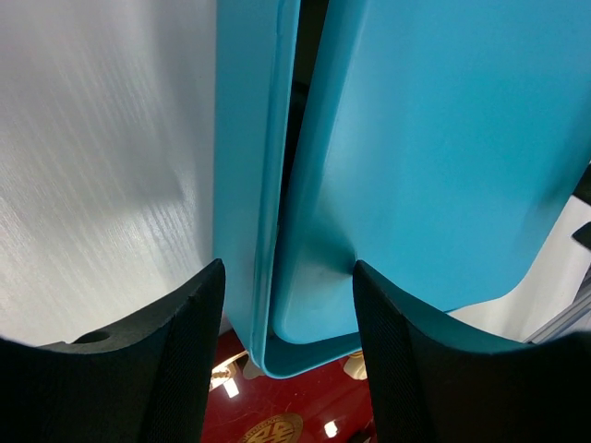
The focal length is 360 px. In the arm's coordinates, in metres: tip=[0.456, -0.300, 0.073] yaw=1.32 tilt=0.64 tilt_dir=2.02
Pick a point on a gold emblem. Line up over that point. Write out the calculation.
Gold emblem: at (282, 428)
Going straight down, the gripper lands at: (288, 267)
Offset right in the picture ≈ 0.026 m
Offset up in the picture ≈ -0.208 m
Picture right, in the arm's axes = (cos(yaw), sin(yaw)) = (cos(1.32), sin(1.32)) = (0.248, 0.969)
Picture up, in the arm's axes = (-sin(yaw), cos(yaw)) = (-0.969, 0.248)
Move = offset right × picture right + offset up × picture up = 0.026 × (0.248, 0.969) + (-0.208) × (-0.969, 0.248) = (0.208, -0.026) m
Goal = tip + move = (0.456, -0.300) + (0.208, -0.026) = (0.664, -0.326) m
Length of the move = √(0.208² + (-0.026)²) = 0.210 m
Lined up before moving (within 0.02 m)? 0.210 ≥ 0.02, so no
